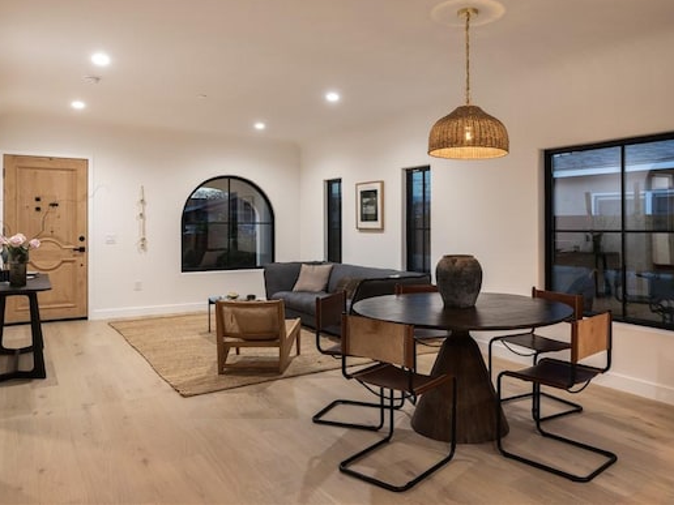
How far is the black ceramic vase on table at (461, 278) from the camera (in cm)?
318.2
